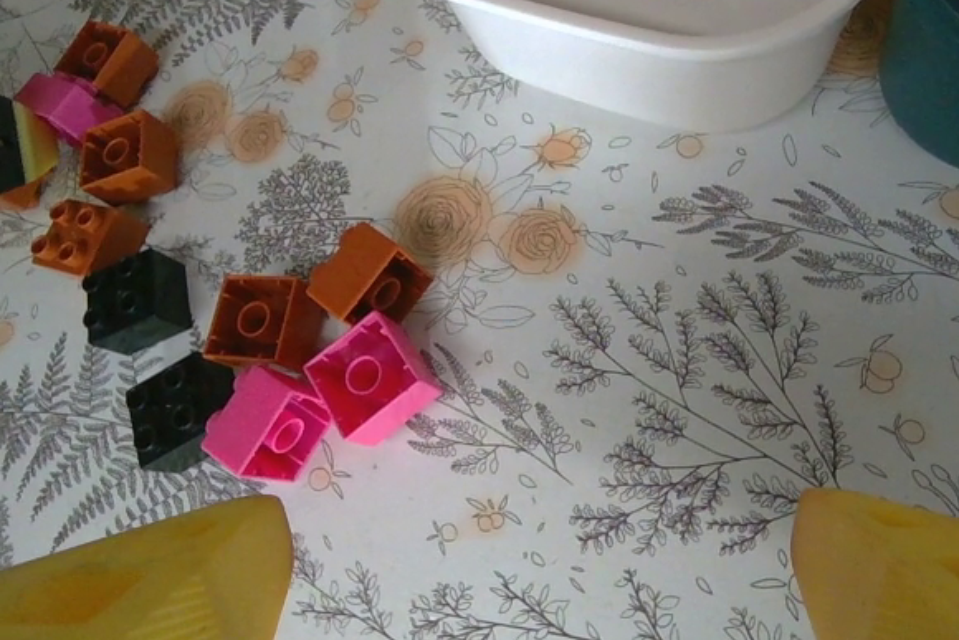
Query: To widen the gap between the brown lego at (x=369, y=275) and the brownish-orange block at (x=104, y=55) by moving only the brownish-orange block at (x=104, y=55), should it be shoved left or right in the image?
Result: Left.
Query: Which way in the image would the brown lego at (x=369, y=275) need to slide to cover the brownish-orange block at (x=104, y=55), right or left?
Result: Left.
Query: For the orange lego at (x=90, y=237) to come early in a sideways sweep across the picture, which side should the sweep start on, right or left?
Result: Left.
